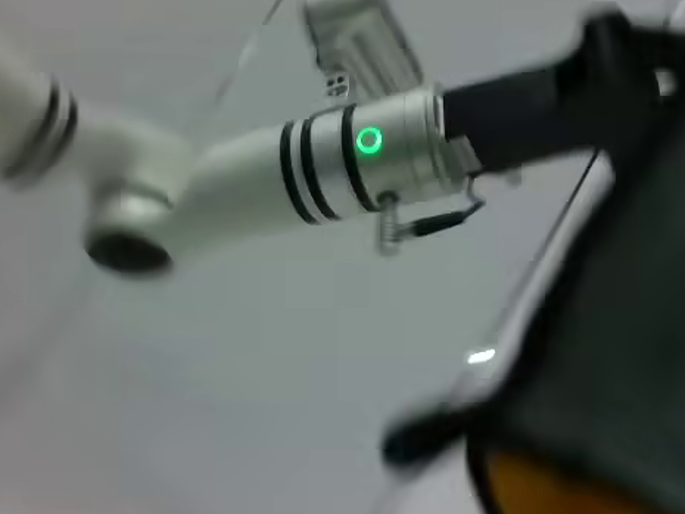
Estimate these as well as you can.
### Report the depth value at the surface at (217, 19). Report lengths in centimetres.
80.9

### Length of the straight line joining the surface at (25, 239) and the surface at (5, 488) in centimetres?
20.3

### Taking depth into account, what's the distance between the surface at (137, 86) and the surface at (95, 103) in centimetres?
4.1

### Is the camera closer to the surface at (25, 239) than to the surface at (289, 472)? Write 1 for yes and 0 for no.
1

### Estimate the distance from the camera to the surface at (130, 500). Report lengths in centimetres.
76.4

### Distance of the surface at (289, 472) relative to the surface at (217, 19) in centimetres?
42.2

